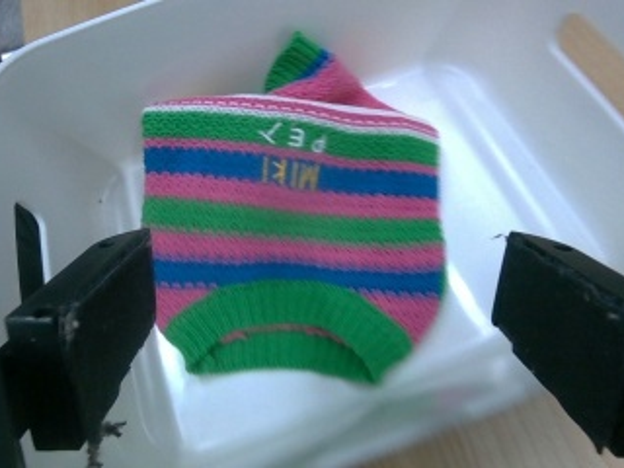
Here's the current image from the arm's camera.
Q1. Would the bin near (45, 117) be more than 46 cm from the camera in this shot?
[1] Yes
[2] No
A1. [2] No

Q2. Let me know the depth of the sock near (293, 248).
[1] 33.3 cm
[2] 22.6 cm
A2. [2] 22.6 cm

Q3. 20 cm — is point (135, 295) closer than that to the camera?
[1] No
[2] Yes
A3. [2] Yes

